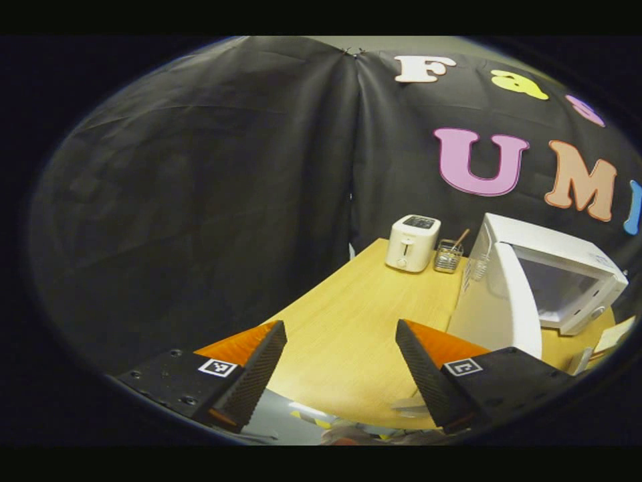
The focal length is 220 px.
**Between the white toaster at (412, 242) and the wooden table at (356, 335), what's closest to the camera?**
the wooden table

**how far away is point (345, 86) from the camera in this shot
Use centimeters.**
62.3cm

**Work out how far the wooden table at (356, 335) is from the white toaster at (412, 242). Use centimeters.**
31.4cm

